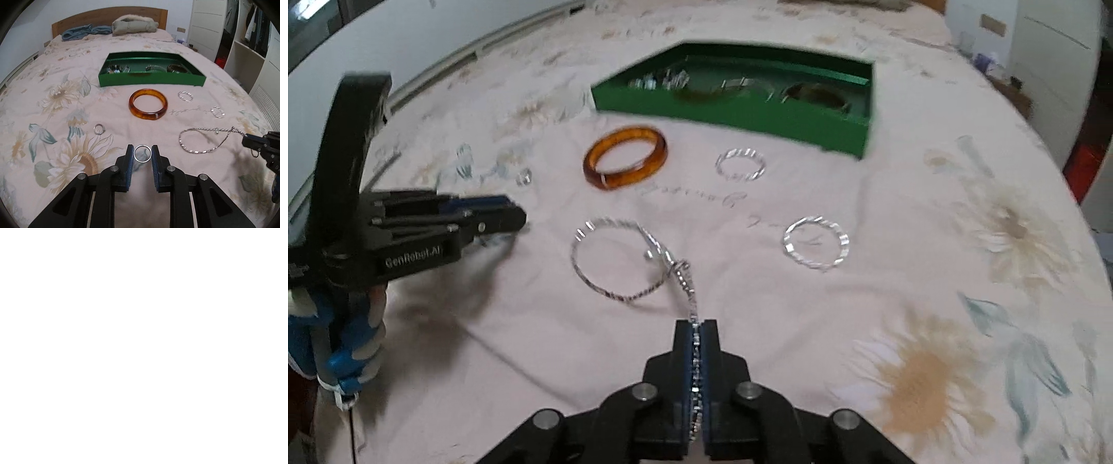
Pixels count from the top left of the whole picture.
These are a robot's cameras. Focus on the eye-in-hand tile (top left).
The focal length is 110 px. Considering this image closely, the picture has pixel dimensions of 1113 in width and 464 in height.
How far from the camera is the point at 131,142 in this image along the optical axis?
0.515 ft

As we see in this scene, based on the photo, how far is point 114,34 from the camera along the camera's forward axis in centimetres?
90.8

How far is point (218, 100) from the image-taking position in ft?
0.81

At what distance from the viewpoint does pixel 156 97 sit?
0.746 feet

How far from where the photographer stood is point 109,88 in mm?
240

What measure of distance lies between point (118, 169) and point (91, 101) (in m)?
0.17

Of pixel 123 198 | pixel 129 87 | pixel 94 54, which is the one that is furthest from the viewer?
pixel 94 54

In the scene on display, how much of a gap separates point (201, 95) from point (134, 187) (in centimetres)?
26.5

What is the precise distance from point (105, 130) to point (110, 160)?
0.05 meters

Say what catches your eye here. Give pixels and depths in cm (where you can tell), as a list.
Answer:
- silver chain necklace [201,140]
- grey fur-trimmed coat [134,23]
- green tray [150,79]: 25.4 cm
- thin silver ring [142,153]
- wooden headboard [108,16]
- amber bangle [148,104]

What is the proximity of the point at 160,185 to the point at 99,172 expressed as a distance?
9.1 centimetres

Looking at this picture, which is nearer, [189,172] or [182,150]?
[189,172]

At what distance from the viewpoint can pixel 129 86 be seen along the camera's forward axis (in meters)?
0.25

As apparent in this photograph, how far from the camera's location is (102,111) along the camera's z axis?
0.631ft

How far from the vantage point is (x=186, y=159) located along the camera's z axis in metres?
0.14

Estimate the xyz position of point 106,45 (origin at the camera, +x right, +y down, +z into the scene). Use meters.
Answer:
(-0.250, -0.505, 0.587)

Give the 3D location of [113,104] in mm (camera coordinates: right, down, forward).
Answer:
(-57, -29, 207)

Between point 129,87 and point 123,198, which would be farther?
point 129,87
